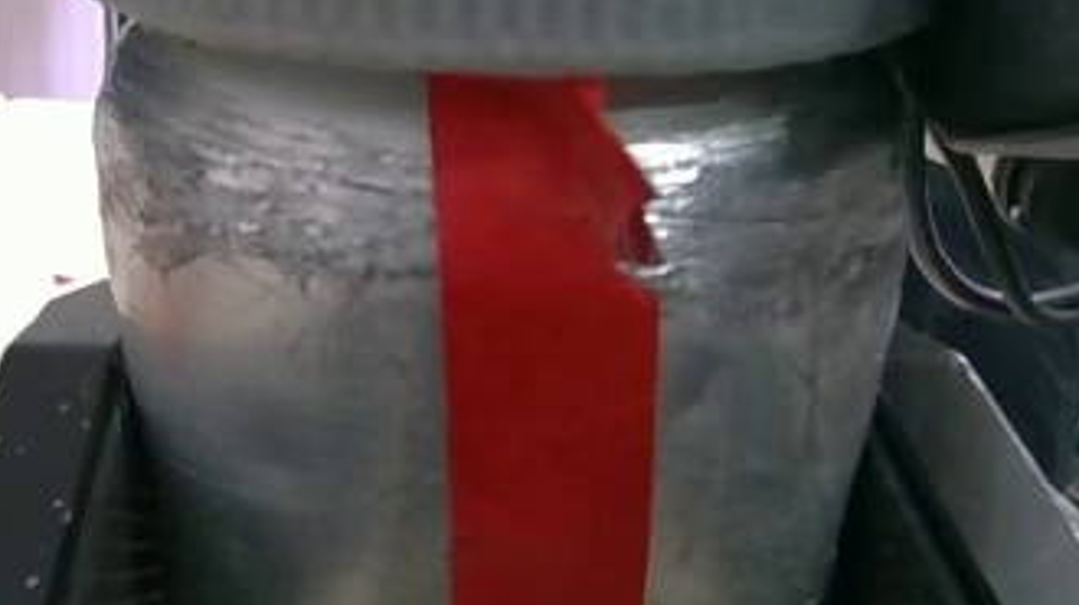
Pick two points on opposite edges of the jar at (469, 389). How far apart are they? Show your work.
True size ≈ 4.0 cm
Endpoints: (135, 389), (874, 389)
Size in the image = 874 − 135 = 739 px
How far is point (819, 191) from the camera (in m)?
0.061
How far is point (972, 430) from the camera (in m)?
0.072
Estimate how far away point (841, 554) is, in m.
0.074
